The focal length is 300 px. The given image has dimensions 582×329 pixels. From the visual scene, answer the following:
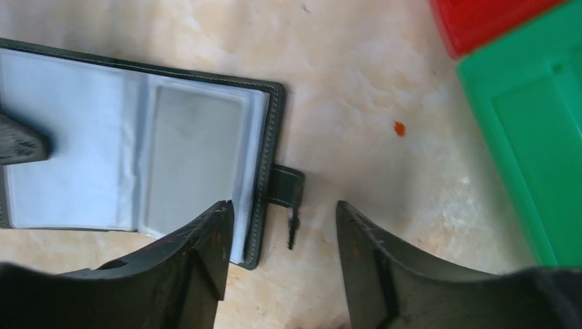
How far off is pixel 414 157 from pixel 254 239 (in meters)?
0.09

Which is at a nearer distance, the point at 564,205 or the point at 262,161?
the point at 564,205

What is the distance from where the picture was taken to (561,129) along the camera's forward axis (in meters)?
0.08

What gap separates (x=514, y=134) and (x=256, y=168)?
0.356ft

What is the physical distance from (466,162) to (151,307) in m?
0.13

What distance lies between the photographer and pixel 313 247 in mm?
160

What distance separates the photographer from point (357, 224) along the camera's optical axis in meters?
0.12

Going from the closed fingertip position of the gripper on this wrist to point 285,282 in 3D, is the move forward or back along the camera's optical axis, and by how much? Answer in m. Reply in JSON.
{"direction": "forward", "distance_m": 0.019}

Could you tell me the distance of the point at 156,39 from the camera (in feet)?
0.57

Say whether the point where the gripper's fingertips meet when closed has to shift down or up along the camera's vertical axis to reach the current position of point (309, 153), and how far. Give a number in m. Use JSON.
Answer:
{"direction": "up", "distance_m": 0.027}

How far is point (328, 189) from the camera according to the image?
0.503 ft

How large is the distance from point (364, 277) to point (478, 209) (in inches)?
2.64

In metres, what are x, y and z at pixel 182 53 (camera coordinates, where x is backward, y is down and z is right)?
(-0.169, -0.065, -0.062)

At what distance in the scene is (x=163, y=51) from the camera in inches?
6.79

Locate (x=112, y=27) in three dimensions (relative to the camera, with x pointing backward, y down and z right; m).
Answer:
(-0.181, -0.086, -0.110)

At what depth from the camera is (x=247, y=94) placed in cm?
15.0

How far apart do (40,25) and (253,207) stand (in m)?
0.20

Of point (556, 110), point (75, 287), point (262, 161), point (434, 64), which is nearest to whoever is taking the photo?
point (75, 287)

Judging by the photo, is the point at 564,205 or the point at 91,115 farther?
the point at 91,115

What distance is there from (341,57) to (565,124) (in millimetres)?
90

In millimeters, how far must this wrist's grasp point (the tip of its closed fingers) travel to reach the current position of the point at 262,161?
26

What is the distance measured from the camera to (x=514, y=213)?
0.13 metres

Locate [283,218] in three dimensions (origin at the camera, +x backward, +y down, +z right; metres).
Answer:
(-0.163, 0.028, -0.004)

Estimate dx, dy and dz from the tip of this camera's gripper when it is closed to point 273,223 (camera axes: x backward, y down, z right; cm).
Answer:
(-1.6, 1.1, -0.6)

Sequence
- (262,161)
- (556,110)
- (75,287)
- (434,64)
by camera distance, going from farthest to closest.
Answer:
1. (262,161)
2. (434,64)
3. (556,110)
4. (75,287)

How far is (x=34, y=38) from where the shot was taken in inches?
7.97

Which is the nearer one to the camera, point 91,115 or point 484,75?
point 484,75
